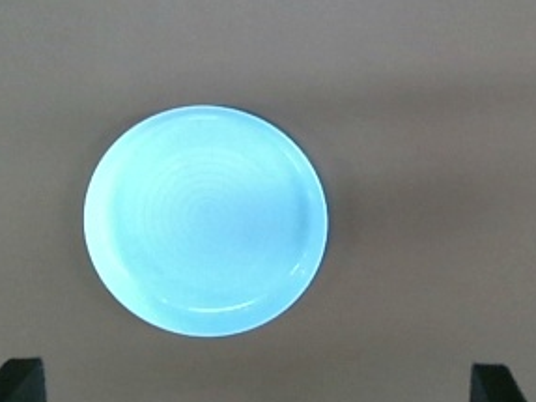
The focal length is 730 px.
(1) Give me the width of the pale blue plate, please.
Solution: 7.3 inches
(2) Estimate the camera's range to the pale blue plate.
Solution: 22.2 inches
